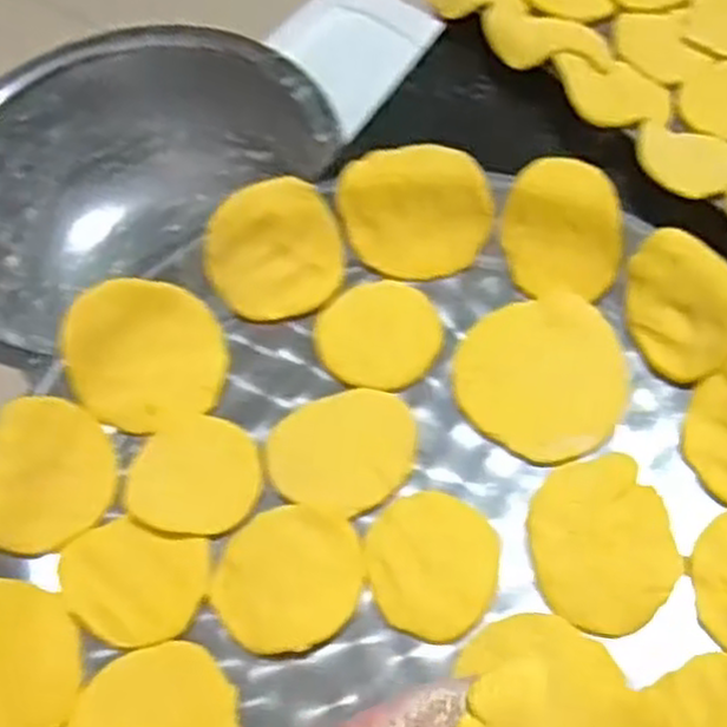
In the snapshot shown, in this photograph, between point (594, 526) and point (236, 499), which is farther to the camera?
point (236, 499)

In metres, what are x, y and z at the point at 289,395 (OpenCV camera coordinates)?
(-0.041, 0.023, 0.515)

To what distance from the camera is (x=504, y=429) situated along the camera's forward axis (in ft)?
1.535

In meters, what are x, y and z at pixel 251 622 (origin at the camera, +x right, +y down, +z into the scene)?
(-0.059, 0.137, 0.436)

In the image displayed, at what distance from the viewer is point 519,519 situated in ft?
1.431

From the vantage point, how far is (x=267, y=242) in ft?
1.793

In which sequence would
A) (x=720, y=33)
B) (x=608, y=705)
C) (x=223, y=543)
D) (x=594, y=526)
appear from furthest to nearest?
(x=720, y=33), (x=223, y=543), (x=594, y=526), (x=608, y=705)

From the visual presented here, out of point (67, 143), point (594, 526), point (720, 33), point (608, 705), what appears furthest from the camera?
point (67, 143)

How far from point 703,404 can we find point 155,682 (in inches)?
13.01

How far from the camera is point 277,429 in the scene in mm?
497

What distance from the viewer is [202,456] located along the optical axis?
19.53 inches

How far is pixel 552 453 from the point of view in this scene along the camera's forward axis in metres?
0.455

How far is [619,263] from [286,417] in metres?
0.213

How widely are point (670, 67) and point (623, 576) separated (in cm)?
36.3

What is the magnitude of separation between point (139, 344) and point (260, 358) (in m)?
0.066

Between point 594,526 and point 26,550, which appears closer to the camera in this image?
point 594,526

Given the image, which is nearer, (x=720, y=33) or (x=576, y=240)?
(x=576, y=240)

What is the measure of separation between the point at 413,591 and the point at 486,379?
5.19 inches

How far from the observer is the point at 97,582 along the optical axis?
18.42 inches

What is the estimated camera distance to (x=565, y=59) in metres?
0.575

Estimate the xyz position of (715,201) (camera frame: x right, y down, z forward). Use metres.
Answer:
(0.211, -0.095, 0.501)

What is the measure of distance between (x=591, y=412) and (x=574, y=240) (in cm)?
10.7

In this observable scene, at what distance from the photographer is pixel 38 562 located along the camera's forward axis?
0.471 meters
